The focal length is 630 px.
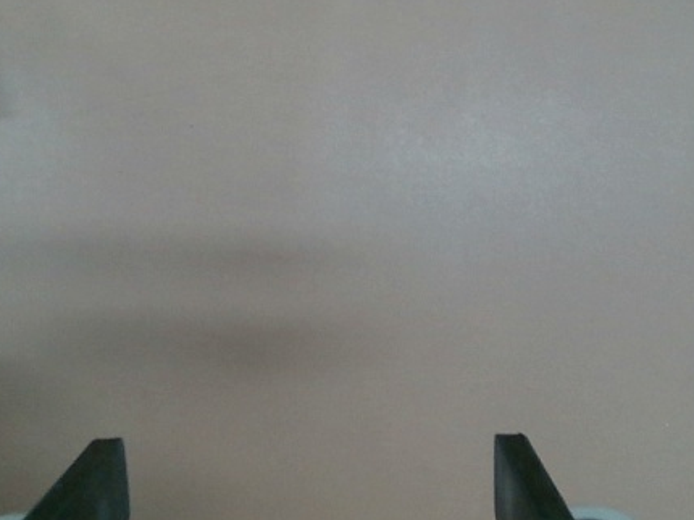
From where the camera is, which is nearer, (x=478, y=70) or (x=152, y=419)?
(x=478, y=70)

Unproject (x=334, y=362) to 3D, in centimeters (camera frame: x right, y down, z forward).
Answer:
(-1.1, 9.0, 56.4)

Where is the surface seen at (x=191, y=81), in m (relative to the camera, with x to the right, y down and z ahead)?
(-0.137, -0.157, 0.540)

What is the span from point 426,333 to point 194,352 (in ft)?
0.683

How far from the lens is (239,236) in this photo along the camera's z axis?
55.4 cm

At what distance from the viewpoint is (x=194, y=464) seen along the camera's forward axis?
0.579 meters

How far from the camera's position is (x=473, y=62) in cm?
53.1

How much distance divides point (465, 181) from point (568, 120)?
0.105 meters

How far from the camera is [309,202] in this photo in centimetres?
54.9

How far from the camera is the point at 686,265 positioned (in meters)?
0.545

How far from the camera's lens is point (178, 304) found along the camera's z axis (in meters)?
0.563

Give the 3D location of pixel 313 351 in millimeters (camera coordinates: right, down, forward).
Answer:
(-29, 80, 564)

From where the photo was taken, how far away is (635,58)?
0.527m

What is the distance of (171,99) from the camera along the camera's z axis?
1.779 feet

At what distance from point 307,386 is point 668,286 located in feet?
1.088

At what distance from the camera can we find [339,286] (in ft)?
1.826

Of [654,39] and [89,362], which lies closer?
[654,39]

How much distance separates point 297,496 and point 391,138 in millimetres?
332

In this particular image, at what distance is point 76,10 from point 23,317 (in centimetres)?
27.8

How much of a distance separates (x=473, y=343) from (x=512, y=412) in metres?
0.072
